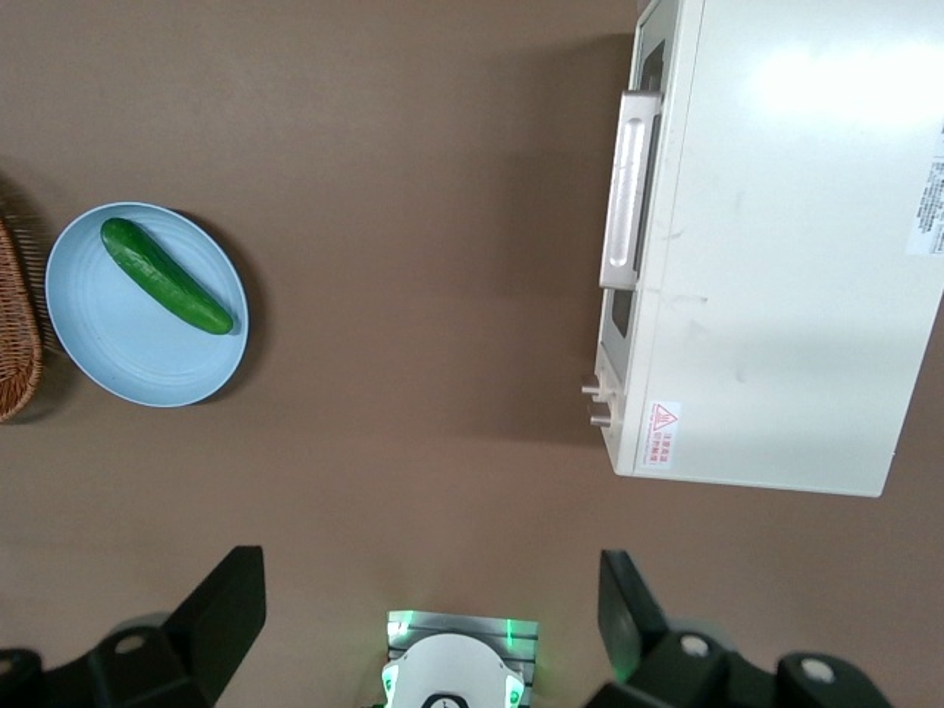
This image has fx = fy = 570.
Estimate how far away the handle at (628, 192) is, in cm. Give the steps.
Actual size ≈ 13.2 cm
Endpoints: (615, 289), (642, 94)
Apparent size = √((642 - 615)² + (289 - 94)²) = 197 px
Depth = focal length · actual size / apparent size = 570 · 13.2 / 197 = 38.2 cm
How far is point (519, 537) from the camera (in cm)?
69.9
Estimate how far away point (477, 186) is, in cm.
58.1
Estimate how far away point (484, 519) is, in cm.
69.4
